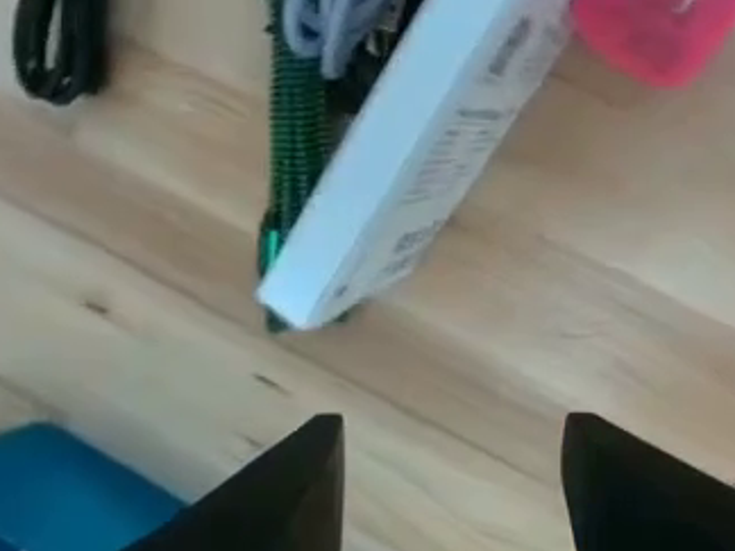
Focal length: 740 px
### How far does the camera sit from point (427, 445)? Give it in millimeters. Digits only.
259

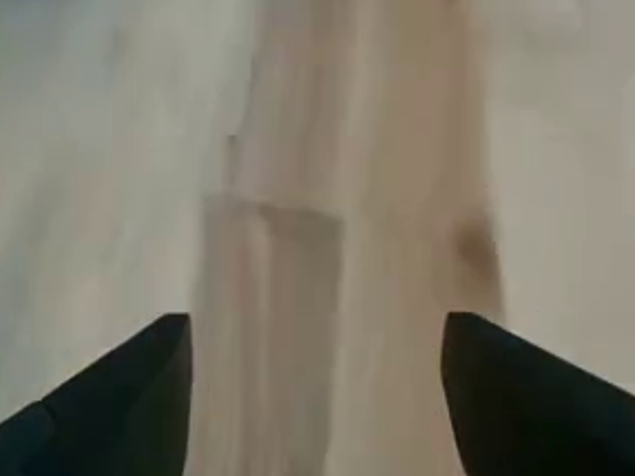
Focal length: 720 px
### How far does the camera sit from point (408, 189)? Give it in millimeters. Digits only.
211

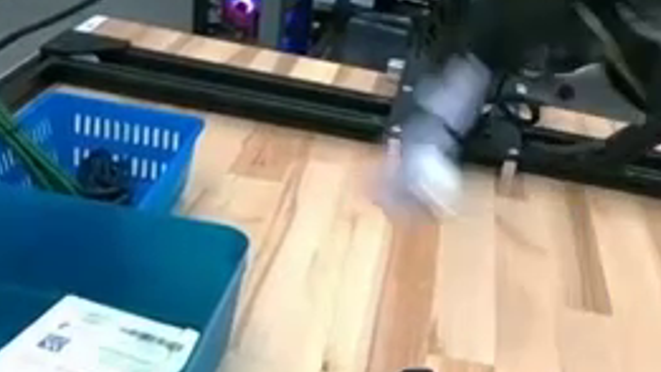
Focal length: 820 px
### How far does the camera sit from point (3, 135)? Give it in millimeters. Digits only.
580

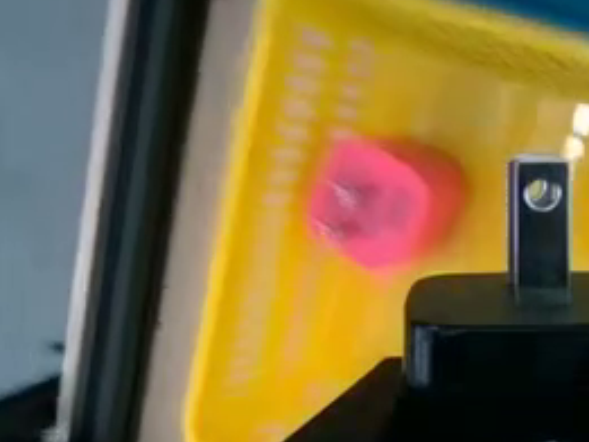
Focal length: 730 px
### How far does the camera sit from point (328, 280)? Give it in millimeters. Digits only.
255

